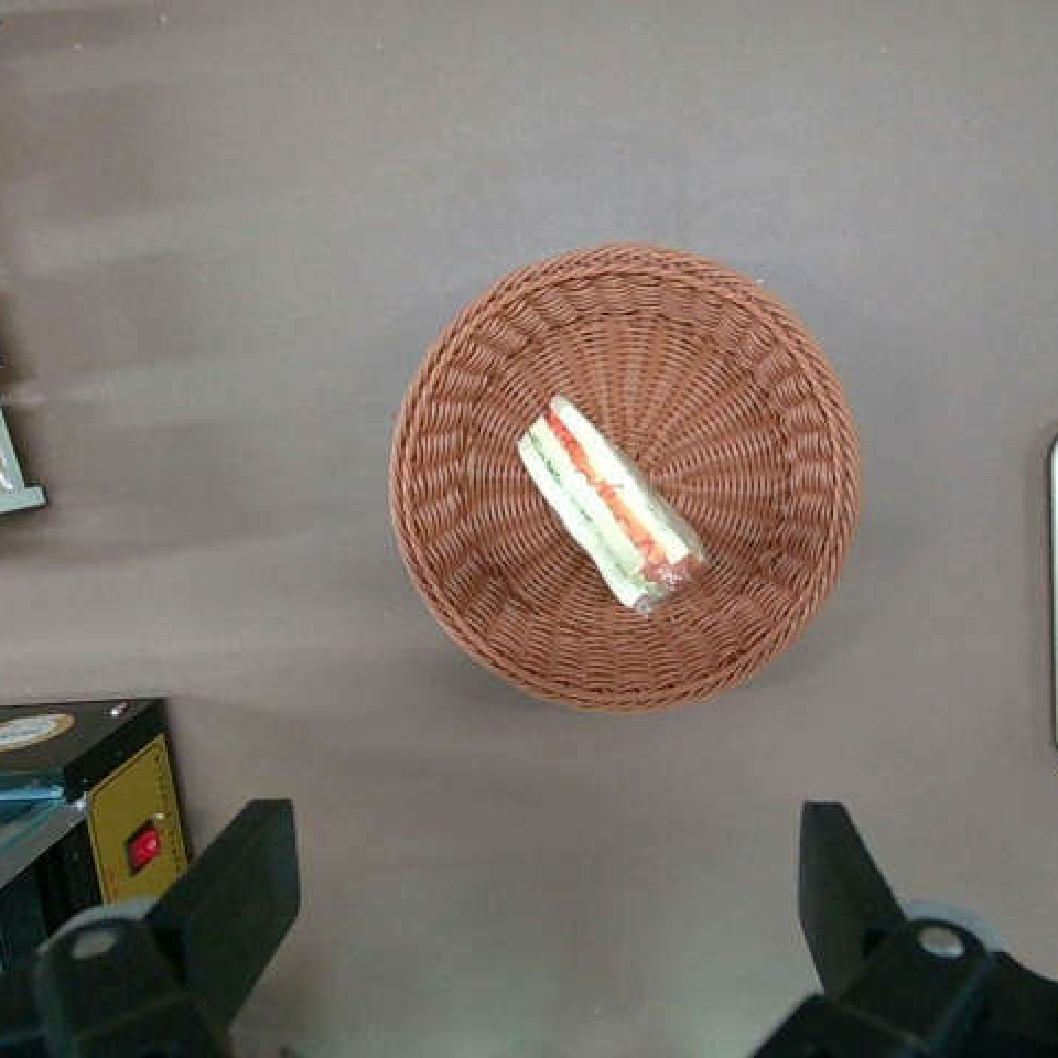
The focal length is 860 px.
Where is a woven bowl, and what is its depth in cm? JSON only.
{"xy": [459, 530], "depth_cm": 57.3}
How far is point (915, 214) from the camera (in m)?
0.56
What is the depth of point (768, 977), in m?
0.66
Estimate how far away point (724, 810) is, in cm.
63.6
